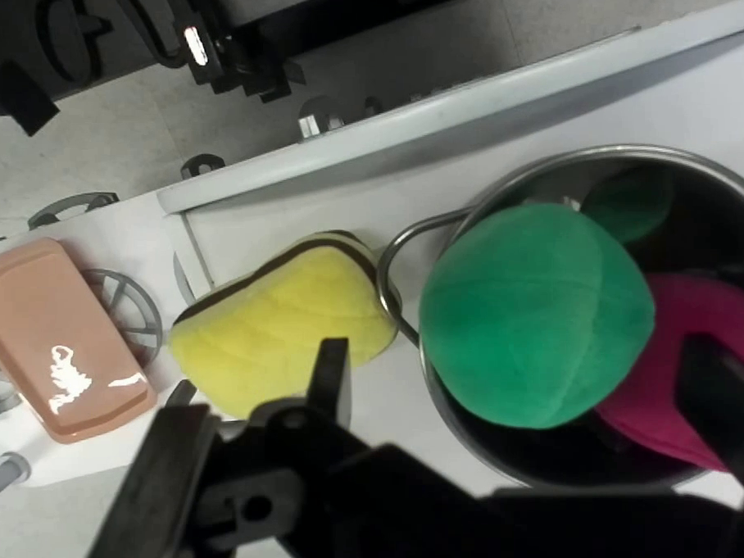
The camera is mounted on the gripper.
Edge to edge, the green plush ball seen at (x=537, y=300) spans 0.060 meters.
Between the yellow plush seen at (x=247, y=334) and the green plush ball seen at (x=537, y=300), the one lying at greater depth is the yellow plush.
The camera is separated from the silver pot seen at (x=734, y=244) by 0.193 meters.
